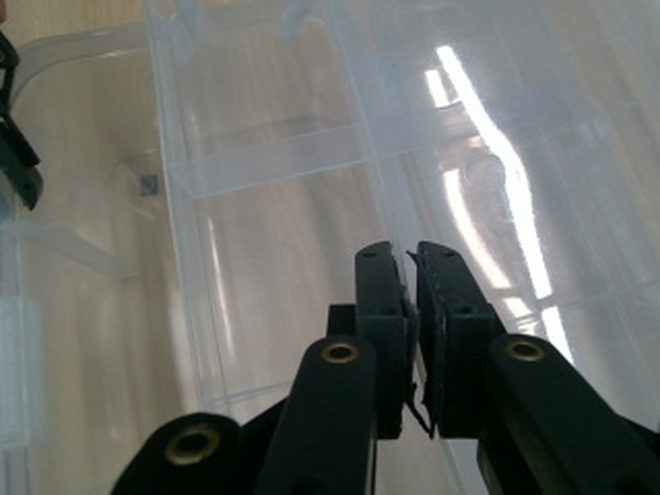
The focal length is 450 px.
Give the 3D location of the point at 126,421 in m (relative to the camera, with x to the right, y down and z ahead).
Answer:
(-0.123, 0.106, 0.282)

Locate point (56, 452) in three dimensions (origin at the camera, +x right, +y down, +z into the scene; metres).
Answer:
(-0.162, 0.123, 0.278)

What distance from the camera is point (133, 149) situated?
33.8 cm

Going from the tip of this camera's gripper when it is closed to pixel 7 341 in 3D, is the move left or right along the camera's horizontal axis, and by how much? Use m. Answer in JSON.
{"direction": "left", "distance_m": 0.155}

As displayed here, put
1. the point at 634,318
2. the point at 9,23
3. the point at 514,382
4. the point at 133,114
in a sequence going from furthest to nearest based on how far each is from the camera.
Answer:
1. the point at 9,23
2. the point at 133,114
3. the point at 634,318
4. the point at 514,382

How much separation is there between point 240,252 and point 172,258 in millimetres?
46

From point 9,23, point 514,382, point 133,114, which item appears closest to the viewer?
point 514,382

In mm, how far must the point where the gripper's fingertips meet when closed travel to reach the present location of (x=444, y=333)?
37

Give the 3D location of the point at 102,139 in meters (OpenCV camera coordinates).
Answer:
(-0.154, -0.074, 0.316)

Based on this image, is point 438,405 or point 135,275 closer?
point 438,405

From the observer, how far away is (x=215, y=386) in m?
0.285

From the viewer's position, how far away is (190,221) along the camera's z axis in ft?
1.044

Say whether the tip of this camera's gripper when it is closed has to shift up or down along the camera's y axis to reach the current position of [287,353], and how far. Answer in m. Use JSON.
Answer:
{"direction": "down", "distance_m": 0.059}

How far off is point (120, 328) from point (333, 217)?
0.514ft

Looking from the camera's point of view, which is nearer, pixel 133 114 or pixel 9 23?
pixel 133 114

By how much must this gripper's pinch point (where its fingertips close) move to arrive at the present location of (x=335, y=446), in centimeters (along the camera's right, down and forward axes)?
(-1.7, 1.5, -5.8)

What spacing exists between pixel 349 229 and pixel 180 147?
0.138 metres

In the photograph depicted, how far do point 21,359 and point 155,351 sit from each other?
0.310ft

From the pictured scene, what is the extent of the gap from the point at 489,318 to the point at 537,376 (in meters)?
0.015

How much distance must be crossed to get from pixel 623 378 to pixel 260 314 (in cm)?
24.0

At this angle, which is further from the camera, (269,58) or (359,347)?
(269,58)

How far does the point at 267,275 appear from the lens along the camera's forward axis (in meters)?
0.305

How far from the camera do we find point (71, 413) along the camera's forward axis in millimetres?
285

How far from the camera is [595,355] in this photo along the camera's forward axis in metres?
0.276

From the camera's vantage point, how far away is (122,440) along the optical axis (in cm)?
27.9

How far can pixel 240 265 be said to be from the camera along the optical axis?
308 millimetres

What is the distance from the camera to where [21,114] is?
0.805 feet
